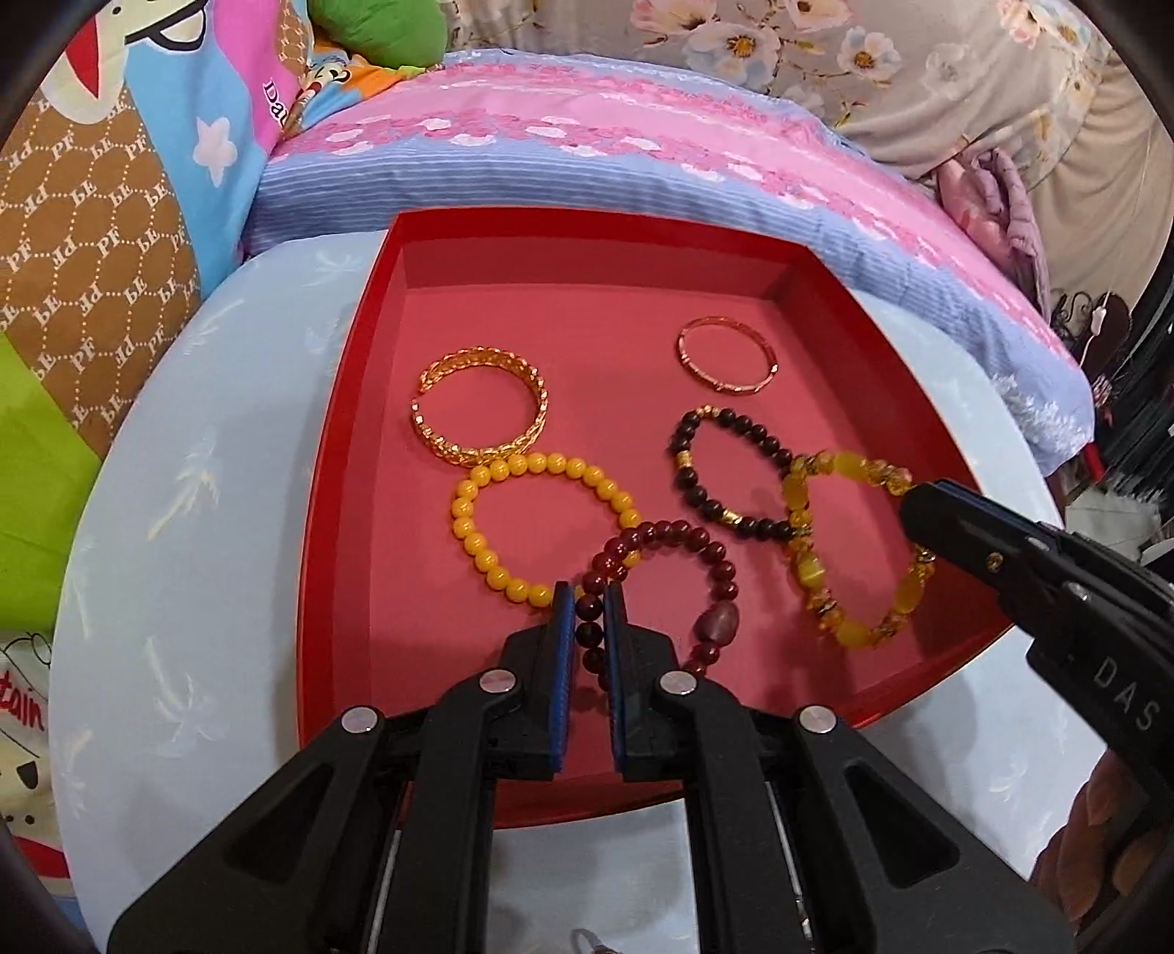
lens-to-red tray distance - 13.2 cm
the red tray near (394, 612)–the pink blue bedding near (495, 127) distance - 40.1 cm
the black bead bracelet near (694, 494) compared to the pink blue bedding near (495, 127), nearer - the black bead bracelet
